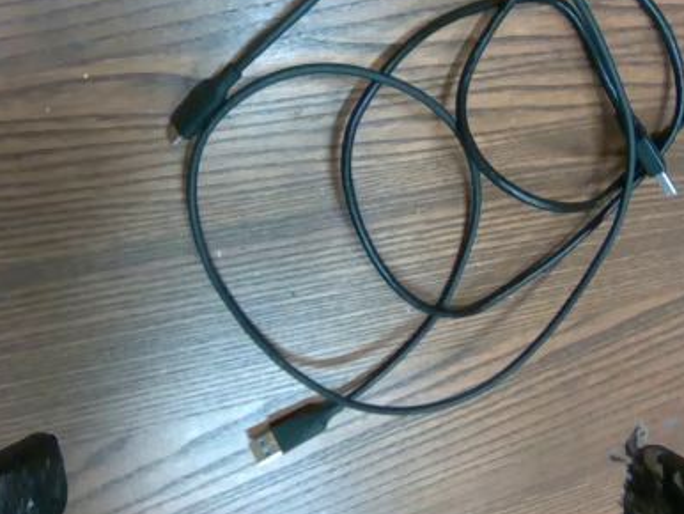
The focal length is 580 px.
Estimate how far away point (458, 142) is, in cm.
26.9
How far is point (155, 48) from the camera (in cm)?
22.2
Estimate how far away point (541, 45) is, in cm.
26.5
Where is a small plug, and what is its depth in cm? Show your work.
Pixel: (202, 101)
Edge pixels: (172, 140), (231, 64)
Apparent size = sqrt((231 - 172)^2 + (140 - 64)^2) = 96 px
Real size: about 3.9 cm
Distance from the camera = focal length * real size / apparent size = 580 * 3.9 / 96 = 23.6 cm
